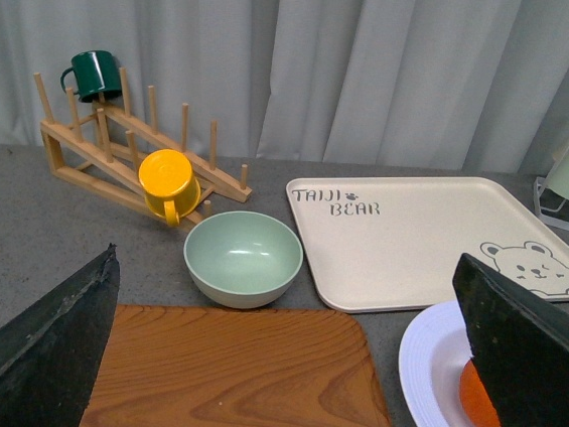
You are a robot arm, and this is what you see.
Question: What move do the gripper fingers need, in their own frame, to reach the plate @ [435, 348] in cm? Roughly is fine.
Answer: Right: 18 cm, down: 27 cm, forward: 19 cm

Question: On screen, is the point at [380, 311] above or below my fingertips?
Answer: Below

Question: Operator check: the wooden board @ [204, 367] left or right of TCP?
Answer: Left

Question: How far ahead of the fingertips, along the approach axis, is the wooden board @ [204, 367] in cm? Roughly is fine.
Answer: 17 cm

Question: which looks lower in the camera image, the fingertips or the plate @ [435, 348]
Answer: The plate @ [435, 348]

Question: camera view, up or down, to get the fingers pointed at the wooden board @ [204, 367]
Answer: Down

